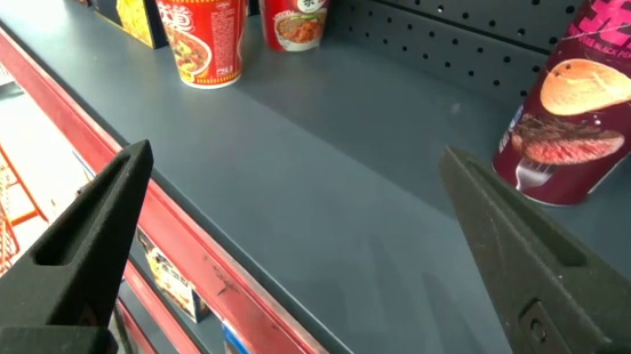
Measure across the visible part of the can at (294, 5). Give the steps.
True size ~ 8.1 cm
Edge pixels: (260, 5), (328, 5)
Apparent size = 328 - 260 = 68 px
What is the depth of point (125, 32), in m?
0.489
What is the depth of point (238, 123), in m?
0.356
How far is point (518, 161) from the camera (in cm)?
28.9
